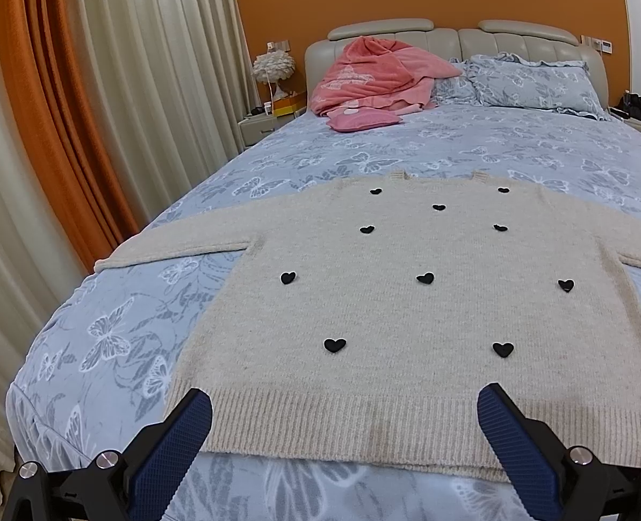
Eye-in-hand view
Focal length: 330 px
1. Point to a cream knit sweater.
<424, 313>
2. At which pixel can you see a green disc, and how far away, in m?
No green disc visible
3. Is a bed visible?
Yes
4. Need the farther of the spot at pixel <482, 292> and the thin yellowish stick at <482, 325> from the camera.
Thin yellowish stick not visible
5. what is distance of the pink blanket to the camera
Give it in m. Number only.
1.35
